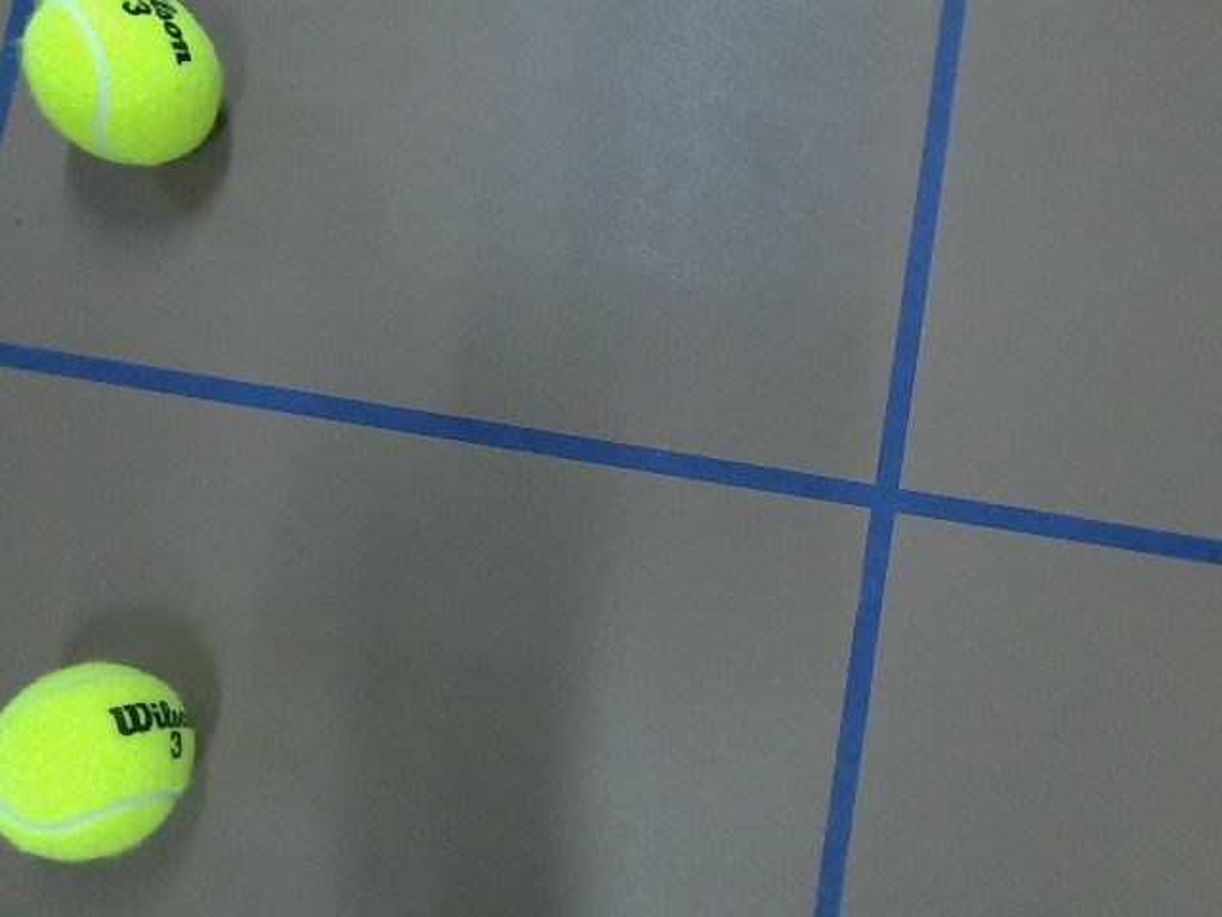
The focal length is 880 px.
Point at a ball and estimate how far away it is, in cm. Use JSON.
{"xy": [100, 736], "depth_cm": 30.4}
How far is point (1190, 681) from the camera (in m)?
0.366
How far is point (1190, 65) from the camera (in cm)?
38.7
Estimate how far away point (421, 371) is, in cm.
37.4
